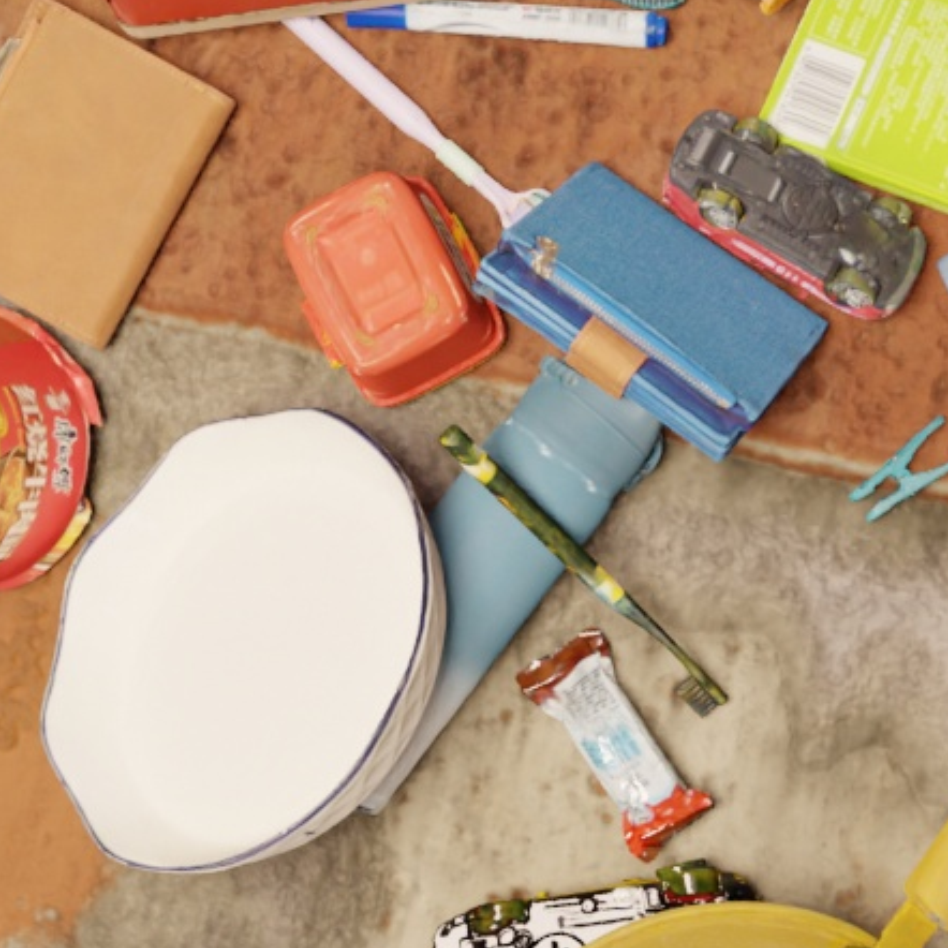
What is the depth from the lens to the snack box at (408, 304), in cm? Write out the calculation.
Edges: (342, 186), (441, 385)
True span across the view ≈ 9.7 cm
Span in pixels = sqrt((441 - 342)^2 + (385 - 186)^2) = 222 px
Focal length ≈ 1970 px
Distance from the camera = focal length * true span / span in pixels = 1970 * 9.7 / 222 = 86.1 cm
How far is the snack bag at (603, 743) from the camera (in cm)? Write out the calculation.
Edges: (551, 652), (671, 835)
True span across the view ≈ 9.7 cm
Span in pixels = sqrt((671 - 551)^2 + (835 - 652)^2) = 219 px
Distance from the camera = focal length * true span / span in pixels = 1970 * 9.7 / 219 = 87.3 cm
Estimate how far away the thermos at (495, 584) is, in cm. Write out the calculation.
Edges: (662, 425), (365, 803)
True span across the view ≈ 21.2 cm
Span in pixels = sqrt((662 - 365)^2 + (803 - 425)^2) = 481 px
Distance from the camera = focal length * true span / span in pixels = 1970 * 21.2 / 481 = 86.8 cm
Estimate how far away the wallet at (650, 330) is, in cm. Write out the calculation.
Edges: (511, 221), (773, 402)
True span across the view ≈ 13.7 cm
Span in pixels = sqrt((773 - 511)^2 + (402 - 221)^2) = 318 px
Distance from the camera = focal length * true span / span in pixels = 1970 * 13.7 / 318 = 84.9 cm
